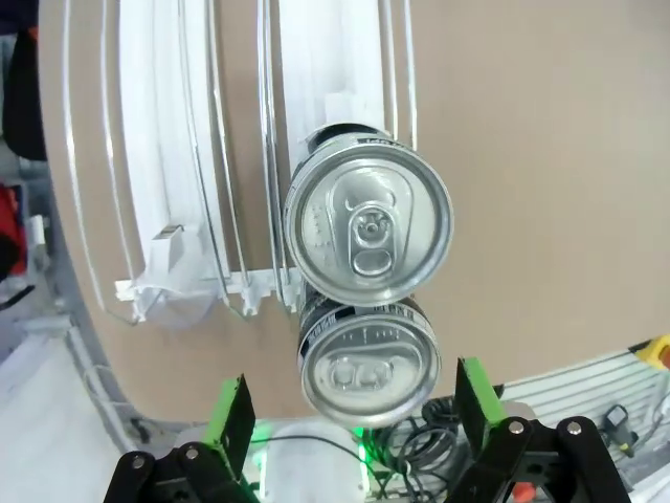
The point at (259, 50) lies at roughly 8.6 in from the camera.
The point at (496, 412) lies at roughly 4.3 in from the camera.
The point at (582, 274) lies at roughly 11.9 in from the camera.
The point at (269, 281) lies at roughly 10.9 in from the camera.
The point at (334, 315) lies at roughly 5.4 in from the camera.
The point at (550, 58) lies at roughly 9.1 in from the camera.
